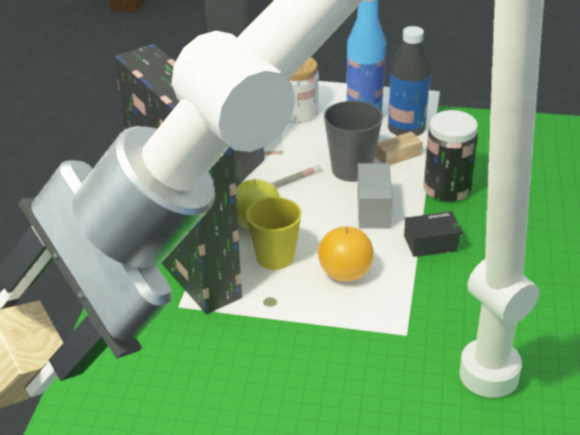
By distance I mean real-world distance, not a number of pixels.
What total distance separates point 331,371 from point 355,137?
385 millimetres

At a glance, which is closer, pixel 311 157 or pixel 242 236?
pixel 242 236

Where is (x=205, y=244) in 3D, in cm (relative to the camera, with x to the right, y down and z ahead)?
(-10.2, 3.2, 117.1)

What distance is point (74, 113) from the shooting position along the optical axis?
10.220 ft

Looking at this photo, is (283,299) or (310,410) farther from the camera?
(283,299)

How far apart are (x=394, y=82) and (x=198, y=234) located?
50.0 cm

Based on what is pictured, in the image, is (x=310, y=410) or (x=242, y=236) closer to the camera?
(x=310, y=410)

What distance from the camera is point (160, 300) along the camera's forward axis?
62.7 centimetres

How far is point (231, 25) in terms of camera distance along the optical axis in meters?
2.871

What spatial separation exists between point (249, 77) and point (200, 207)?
10.2 centimetres

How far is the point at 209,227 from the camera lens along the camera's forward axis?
116.1cm

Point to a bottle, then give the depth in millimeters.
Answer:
(410, 85), 1496 millimeters

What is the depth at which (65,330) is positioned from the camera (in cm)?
233.7

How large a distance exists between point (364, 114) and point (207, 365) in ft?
1.616

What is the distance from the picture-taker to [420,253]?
132.0 centimetres

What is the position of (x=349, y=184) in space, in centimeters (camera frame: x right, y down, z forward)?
(8.9, -5.0, 145.8)

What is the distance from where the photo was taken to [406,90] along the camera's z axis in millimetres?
1502

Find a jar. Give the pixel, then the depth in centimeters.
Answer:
(450, 156), 136.4 centimeters

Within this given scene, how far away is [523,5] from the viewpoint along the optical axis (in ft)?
2.656
